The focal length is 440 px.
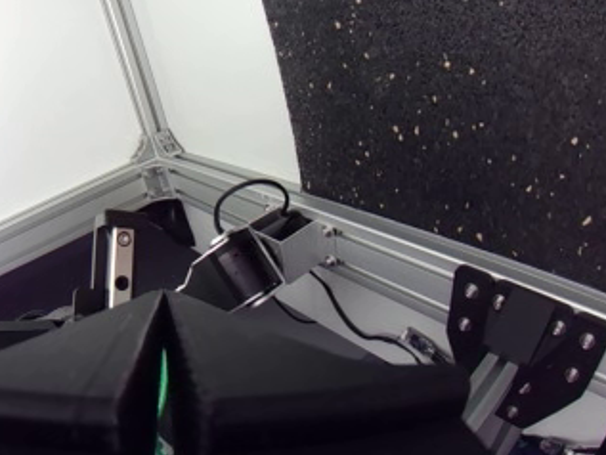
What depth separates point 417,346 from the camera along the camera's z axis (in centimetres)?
50.0

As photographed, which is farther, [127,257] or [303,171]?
[303,171]

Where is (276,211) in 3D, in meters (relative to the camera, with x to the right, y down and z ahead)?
(-0.032, -0.020, 0.526)

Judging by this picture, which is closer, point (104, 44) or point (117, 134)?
point (104, 44)

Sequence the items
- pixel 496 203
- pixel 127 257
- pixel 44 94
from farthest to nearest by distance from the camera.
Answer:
pixel 44 94, pixel 496 203, pixel 127 257

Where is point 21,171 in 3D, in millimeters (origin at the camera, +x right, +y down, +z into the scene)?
(-462, -90, 609)

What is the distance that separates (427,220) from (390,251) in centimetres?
5.1

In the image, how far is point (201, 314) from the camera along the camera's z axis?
86 millimetres

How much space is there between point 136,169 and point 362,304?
454 mm

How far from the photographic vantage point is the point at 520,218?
32.9 centimetres

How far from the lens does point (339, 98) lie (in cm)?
41.2

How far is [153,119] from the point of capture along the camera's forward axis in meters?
0.724

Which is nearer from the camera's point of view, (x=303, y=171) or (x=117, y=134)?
(x=303, y=171)

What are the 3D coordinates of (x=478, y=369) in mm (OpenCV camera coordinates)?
(137, 105, 296)

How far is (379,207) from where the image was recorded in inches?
17.57

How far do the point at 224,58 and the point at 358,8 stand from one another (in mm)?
242

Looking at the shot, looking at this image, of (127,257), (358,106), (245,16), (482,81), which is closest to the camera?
(127,257)

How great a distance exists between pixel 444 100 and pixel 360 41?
3.63 inches

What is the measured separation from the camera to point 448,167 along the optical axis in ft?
1.185

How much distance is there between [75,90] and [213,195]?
0.303m

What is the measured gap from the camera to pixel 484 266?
0.354 metres

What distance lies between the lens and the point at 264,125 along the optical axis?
21.17 inches

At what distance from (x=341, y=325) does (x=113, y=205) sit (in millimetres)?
436
